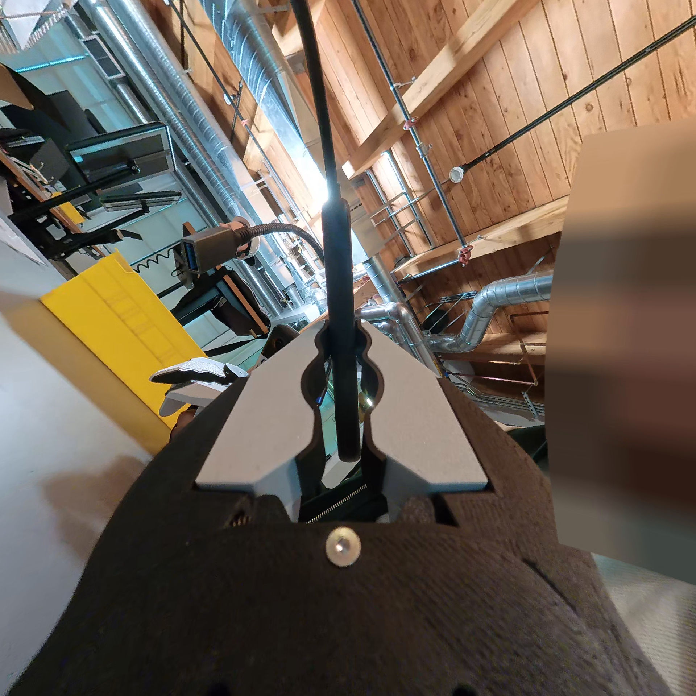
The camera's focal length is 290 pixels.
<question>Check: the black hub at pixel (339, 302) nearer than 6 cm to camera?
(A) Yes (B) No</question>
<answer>(B) No</answer>
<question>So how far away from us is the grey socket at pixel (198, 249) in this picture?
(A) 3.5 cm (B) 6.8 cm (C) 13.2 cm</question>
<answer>(C) 13.2 cm</answer>
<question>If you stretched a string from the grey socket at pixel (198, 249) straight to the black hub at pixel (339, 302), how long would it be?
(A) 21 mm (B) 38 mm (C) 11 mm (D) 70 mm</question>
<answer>(D) 70 mm</answer>
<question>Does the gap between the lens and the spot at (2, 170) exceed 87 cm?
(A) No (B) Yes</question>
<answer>(B) Yes</answer>
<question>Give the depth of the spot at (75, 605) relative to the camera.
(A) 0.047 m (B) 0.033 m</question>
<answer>(A) 0.047 m</answer>
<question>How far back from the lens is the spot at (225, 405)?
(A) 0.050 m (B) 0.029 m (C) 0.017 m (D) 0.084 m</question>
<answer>(D) 0.084 m</answer>
